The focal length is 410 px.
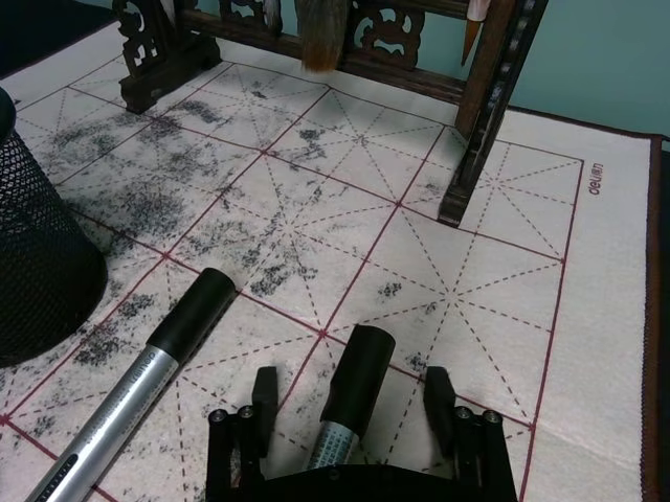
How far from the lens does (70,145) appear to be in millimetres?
291

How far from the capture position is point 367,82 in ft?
1.148

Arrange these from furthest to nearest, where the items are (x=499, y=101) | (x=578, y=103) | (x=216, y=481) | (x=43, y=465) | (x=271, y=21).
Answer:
(x=578, y=103), (x=271, y=21), (x=499, y=101), (x=43, y=465), (x=216, y=481)

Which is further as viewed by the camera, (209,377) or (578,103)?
(578,103)

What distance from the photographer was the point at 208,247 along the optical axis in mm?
234

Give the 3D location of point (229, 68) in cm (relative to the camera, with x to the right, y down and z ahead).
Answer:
(-9.4, -16.4, 36.3)

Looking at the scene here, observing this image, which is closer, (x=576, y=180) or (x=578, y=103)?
(x=576, y=180)

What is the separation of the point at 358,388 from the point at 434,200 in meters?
0.138

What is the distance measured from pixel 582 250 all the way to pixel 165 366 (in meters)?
0.227

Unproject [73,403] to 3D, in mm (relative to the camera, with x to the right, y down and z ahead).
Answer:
(-114, 66, 177)

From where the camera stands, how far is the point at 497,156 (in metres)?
0.288

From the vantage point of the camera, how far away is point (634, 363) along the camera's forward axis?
19.1 cm

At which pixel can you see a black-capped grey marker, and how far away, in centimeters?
(356,366), 17.5 centimeters

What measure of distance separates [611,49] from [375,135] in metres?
0.176

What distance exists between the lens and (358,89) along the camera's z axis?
0.342m

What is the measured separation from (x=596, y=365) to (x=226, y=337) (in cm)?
17.5

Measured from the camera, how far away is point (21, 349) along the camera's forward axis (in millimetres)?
183

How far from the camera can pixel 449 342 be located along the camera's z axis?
0.649 feet
